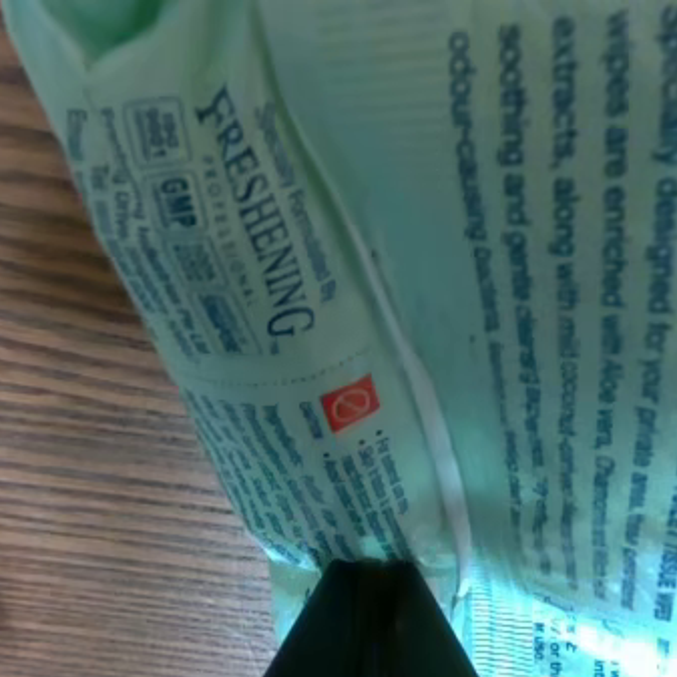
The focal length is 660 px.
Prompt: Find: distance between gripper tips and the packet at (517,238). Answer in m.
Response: 0.056

